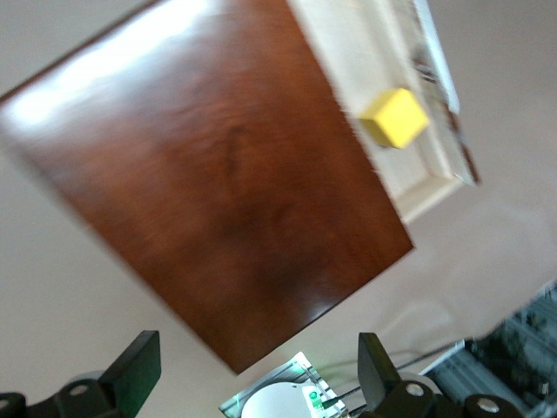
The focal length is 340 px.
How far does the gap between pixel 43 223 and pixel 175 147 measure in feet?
1.052

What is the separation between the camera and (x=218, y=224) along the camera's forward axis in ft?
1.060

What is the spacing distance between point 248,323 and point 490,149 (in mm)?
548

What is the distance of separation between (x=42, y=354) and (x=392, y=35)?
0.679 m

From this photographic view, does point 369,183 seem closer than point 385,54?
Yes

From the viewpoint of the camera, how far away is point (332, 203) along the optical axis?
0.347 metres

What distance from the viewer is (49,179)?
0.278 m

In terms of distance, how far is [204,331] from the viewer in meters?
0.357

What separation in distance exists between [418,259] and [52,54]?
0.670 m

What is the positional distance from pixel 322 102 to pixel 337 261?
0.169 metres

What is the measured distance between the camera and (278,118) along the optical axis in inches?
12.10

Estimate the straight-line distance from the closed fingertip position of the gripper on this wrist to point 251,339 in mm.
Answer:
226

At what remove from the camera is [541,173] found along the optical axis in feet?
2.185

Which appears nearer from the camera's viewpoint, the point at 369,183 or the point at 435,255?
the point at 369,183

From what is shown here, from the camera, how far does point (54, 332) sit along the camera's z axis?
0.530 m

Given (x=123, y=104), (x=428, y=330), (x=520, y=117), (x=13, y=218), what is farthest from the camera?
(x=428, y=330)

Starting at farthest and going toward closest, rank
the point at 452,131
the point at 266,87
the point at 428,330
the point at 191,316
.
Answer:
the point at 428,330, the point at 452,131, the point at 191,316, the point at 266,87

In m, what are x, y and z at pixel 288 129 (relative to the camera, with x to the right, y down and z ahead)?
(0.007, -0.077, 0.313)

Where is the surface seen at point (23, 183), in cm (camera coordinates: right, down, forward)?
(-35.5, -4.0, 46.0)

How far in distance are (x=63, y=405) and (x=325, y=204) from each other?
0.278 metres

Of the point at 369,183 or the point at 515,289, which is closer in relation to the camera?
the point at 369,183

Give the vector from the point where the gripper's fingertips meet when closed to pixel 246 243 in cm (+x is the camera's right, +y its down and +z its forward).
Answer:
(-2.4, -3.2, 17.2)

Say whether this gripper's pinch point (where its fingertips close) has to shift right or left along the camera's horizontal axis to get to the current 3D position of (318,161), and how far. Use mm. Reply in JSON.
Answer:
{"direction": "right", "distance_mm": 47}

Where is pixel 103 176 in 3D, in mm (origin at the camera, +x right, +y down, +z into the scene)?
(-152, -31, 286)

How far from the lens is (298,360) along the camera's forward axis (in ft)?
2.170

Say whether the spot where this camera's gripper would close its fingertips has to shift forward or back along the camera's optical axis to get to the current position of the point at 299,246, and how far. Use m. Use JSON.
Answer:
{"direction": "forward", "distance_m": 0.189}

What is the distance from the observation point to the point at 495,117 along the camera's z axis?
1.977 ft
